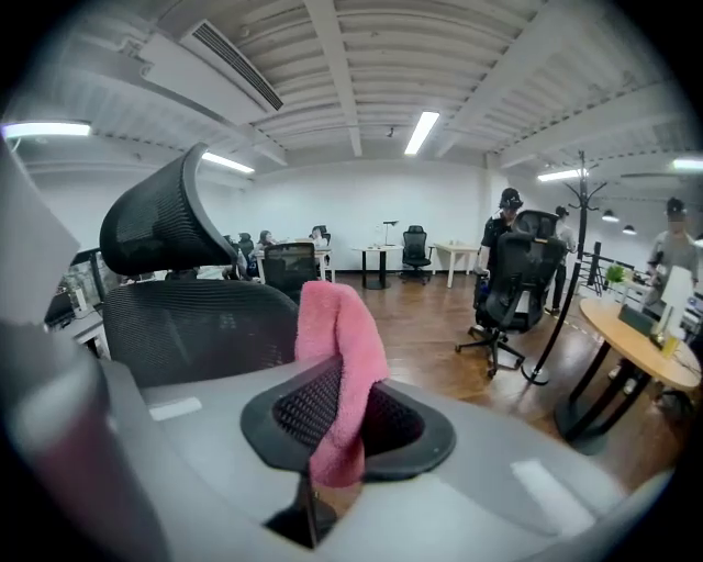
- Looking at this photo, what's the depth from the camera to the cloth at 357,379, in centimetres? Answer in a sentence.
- Seen from the camera, the cloth at 357,379 lies at a depth of 9.0 cm.
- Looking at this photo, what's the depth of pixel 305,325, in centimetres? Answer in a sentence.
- Seen from the camera, pixel 305,325 lies at a depth of 10.7 cm.
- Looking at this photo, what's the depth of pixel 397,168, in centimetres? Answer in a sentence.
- Seen from the camera, pixel 397,168 lies at a depth of 311.7 cm.
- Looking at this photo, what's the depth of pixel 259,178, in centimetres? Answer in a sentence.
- Seen from the camera, pixel 259,178 lies at a depth of 350.0 cm.
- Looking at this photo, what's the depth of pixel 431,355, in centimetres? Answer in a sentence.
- Seen from the camera, pixel 431,355 lies at a depth of 136.7 cm.
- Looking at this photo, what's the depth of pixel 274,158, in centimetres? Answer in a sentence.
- Seen from the camera, pixel 274,158 lies at a depth of 286.0 cm.
